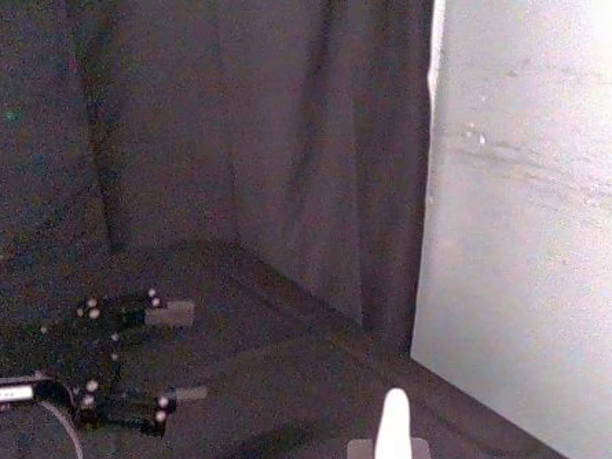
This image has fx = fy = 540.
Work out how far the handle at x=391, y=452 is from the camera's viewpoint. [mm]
Around 137 millimetres.
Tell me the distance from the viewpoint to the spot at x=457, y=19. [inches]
About 31.0 inches.
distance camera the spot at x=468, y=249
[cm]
It's about 84.1 centimetres away.
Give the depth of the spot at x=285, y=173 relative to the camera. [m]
Roughly 0.858 metres.
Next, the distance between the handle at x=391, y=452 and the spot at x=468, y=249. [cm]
It comes to 74.3 centimetres.
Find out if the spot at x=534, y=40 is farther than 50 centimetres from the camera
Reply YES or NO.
YES
